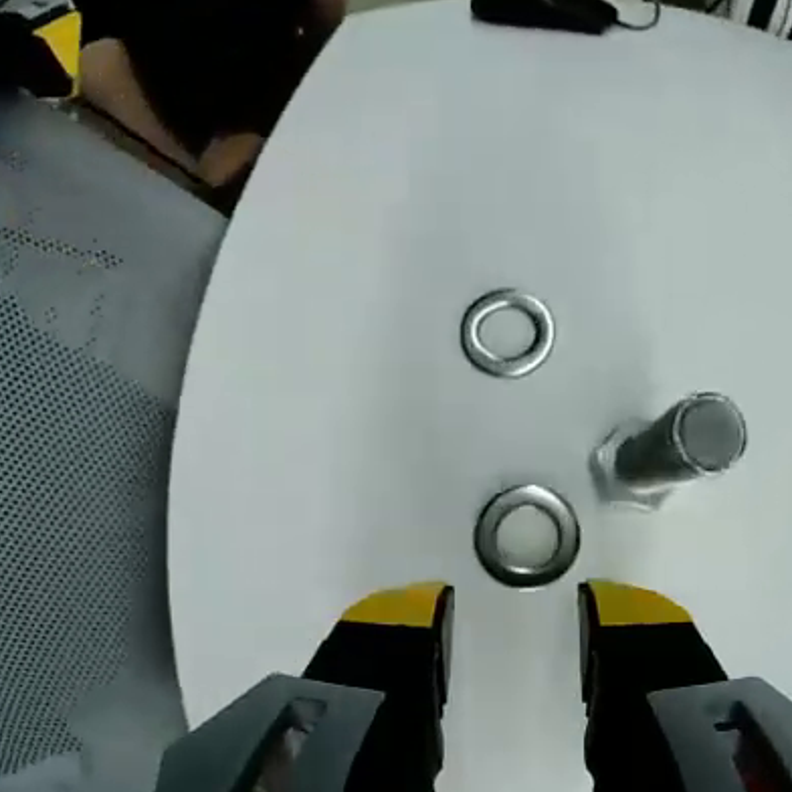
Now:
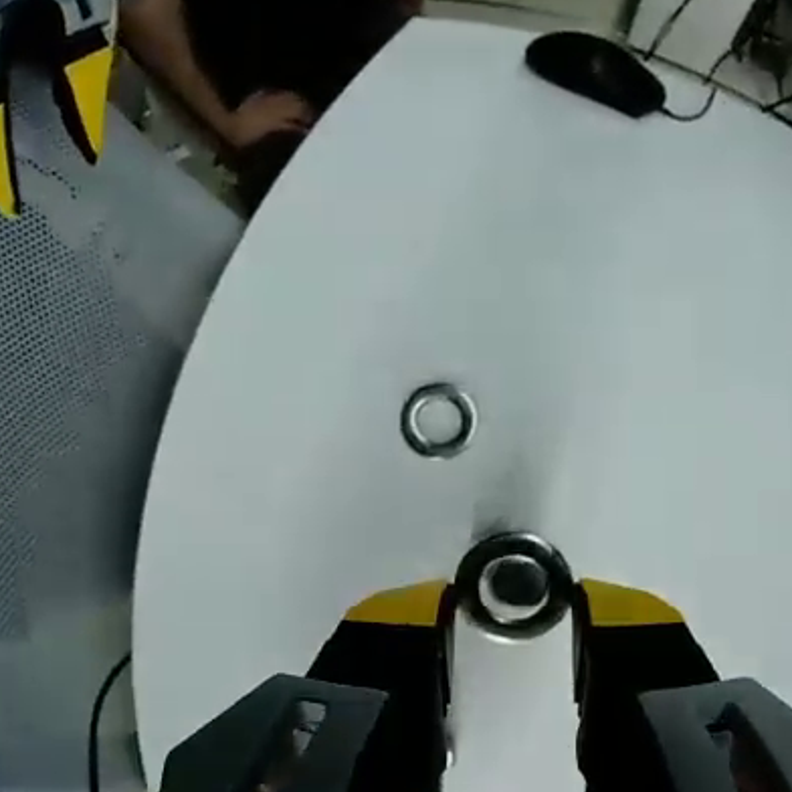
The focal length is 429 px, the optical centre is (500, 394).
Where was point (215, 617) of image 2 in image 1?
[280, 664]
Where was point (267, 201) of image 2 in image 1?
[249, 188]
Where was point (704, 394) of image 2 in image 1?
[769, 246]
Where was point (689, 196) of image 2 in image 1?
[675, 84]
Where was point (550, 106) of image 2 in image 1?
[512, 41]
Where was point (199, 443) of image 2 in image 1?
[219, 451]
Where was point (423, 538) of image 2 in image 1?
[526, 475]
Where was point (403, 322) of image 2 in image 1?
[431, 245]
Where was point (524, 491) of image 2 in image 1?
[629, 384]
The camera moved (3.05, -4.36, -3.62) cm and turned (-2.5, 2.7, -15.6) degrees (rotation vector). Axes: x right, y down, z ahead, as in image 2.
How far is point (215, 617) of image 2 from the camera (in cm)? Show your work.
In image 1: (280, 664)
Lens distortion: too large to triangulate
Depth ≈ 16.8 cm
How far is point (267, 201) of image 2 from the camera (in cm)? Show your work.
In image 1: (249, 188)
Lens distortion: too large to triangulate
Depth ≈ 22.4 cm
